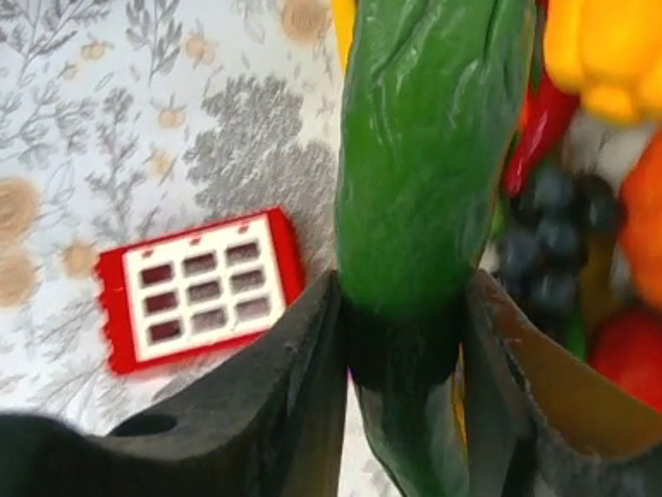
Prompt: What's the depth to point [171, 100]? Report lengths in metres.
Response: Approximately 0.440 metres.

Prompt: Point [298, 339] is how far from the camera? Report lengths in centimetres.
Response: The depth is 10.6 centimetres.

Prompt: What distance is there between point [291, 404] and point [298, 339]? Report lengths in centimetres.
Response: Looks like 2.1 centimetres.

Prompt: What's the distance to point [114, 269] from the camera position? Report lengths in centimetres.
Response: About 38.4 centimetres from the camera.

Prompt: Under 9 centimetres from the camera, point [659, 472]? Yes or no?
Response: yes

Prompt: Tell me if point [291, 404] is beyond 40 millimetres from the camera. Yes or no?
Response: yes

